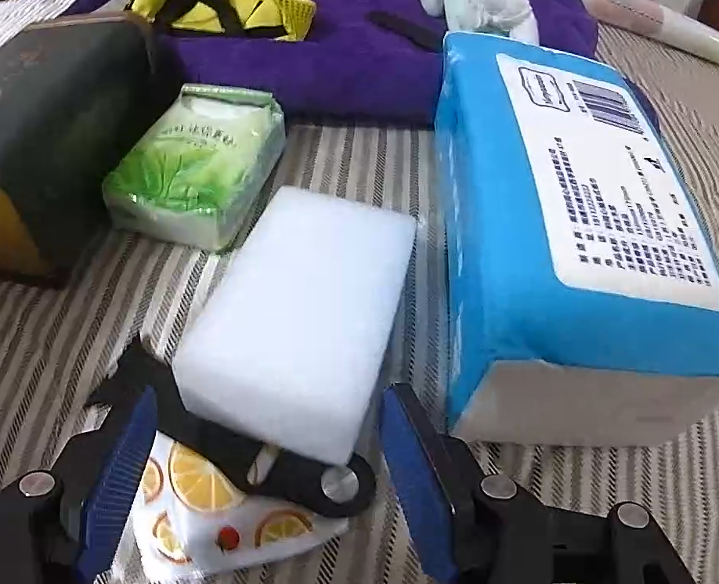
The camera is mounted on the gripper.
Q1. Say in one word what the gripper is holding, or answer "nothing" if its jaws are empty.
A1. Nothing

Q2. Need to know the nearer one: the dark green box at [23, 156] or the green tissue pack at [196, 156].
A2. The dark green box.

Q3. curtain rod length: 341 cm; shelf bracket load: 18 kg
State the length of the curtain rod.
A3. 341 cm

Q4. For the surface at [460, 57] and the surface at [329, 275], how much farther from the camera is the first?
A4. ~3.5 centimetres.

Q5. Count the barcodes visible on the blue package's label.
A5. One barcode

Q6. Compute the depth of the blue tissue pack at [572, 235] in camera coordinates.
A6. ~11.9 centimetres.

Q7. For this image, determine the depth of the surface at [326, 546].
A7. ~12.8 centimetres.

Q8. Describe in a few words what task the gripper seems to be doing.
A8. Reaching to pick something up

